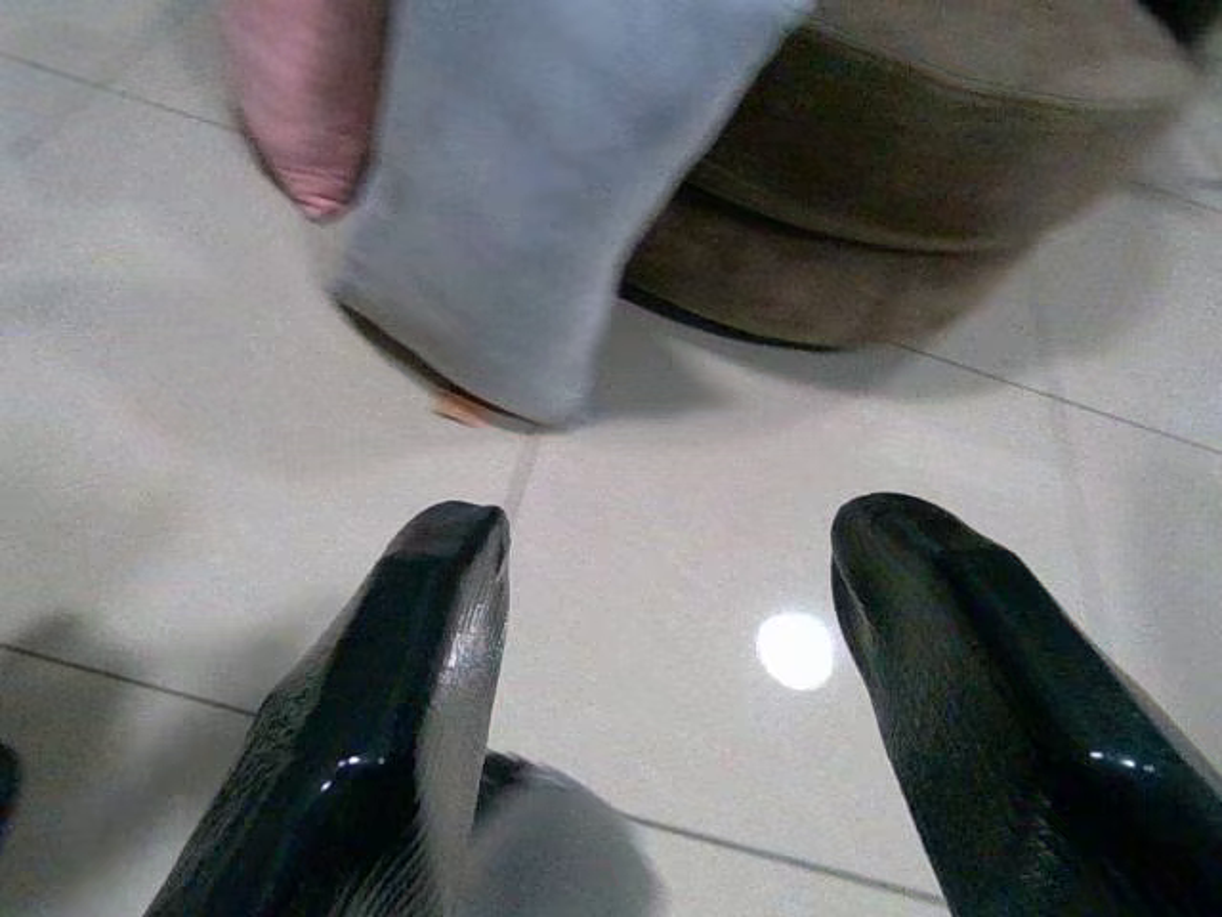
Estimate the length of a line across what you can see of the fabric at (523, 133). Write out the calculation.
True size ≈ 20.7 cm
Edges: (391, 60), (658, 208)
Apparent size = √((658 - 391)² + (208 - 60)²) = 305 px
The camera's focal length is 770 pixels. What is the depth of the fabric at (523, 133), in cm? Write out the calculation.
Depth = focal length × true size / apparent size = 770 × 20.7 / 305 = 52.3 cm
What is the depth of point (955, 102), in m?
0.529
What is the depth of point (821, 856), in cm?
58.8
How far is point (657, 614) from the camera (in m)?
0.651
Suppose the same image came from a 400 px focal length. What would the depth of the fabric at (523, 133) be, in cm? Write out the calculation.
Depth = focal length × true size / apparent size = 400 × 20.7 / 305 = 27.1 cm
